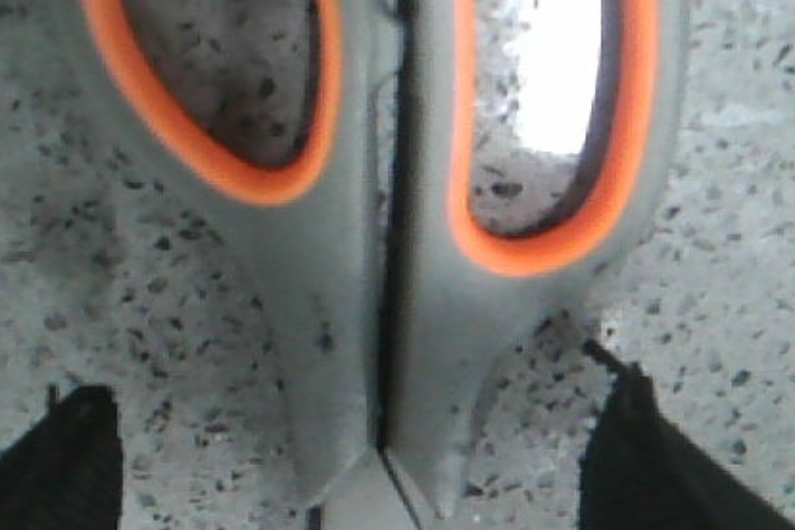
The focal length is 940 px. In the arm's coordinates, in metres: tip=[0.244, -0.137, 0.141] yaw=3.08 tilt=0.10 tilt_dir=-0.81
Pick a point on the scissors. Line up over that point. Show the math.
Scissors: at (388, 344)
Going straight down, the gripper lands at: (360, 407)
Offset right in the image ≈ 0.003 m
Offset up in the image ≈ 0.008 m
Image right, in the arm's axes = (cos(yaw), sin(yaw)) = (cos(3.08), sin(3.08)) = (-0.998, 0.062)
Image up, in the arm's axes = (-sin(yaw), cos(yaw)) = (-0.062, -0.998)
Move = offset right * image right + offset up * image up = 0.003 * (-0.998, 0.062) + 0.008 * (-0.062, -0.998) = (-0.003, -0.008) m
Goal = tip + move = (0.244, -0.137) + (-0.003, -0.008) = (0.241, -0.145) m
Distance to move = sqrt((-0.003)^2 + (-0.008)^2) = 0.009 m
Lined up before the move (within 0.02 m)? 0.009 < 0.02, so yes
